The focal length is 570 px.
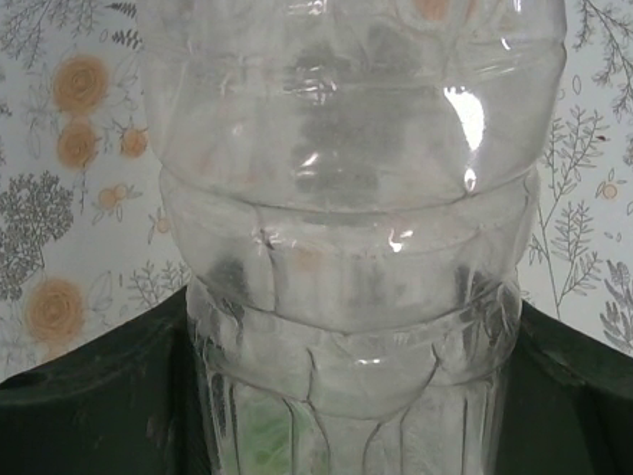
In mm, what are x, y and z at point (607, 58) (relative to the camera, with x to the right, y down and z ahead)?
(169, -104, 311)

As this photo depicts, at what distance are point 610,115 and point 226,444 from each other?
29.8cm

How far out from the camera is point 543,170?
31.4 centimetres

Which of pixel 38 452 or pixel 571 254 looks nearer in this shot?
pixel 38 452

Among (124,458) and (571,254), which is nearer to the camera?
(124,458)

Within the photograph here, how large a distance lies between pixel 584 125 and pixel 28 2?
1.221 feet

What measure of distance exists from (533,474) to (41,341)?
0.344 meters

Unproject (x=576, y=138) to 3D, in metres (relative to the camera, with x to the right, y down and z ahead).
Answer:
(0.149, -0.056, 0.311)

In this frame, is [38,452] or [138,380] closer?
[38,452]

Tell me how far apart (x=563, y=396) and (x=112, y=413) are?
0.060 meters

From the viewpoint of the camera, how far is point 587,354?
84mm

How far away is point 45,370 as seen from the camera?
8.4 centimetres

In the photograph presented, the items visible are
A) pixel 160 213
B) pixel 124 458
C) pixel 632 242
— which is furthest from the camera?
pixel 160 213

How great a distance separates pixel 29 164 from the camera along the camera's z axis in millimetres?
375

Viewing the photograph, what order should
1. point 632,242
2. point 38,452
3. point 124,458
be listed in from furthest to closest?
point 632,242 → point 124,458 → point 38,452

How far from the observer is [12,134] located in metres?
0.379

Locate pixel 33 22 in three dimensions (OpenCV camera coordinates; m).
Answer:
(-0.192, -0.146, 0.383)

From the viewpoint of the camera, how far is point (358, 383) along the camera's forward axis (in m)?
0.082

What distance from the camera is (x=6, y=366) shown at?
1.203 feet

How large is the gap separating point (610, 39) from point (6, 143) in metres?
0.386

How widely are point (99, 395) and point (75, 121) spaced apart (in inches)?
13.31

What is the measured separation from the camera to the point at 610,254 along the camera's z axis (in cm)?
30.4

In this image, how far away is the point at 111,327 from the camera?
0.355 meters
